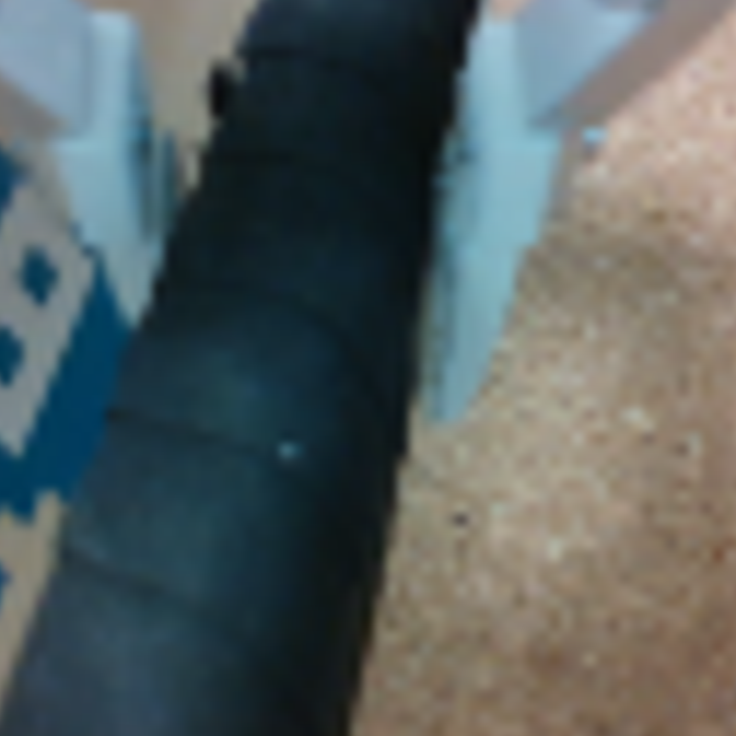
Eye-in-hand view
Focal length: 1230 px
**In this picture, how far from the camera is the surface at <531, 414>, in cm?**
29.8 centimeters

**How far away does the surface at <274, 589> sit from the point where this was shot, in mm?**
114 millimeters

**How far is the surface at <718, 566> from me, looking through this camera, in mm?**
261 millimeters

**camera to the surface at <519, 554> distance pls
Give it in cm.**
27.8 centimeters

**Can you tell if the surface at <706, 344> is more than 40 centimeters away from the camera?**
No

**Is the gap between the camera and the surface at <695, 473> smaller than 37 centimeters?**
Yes

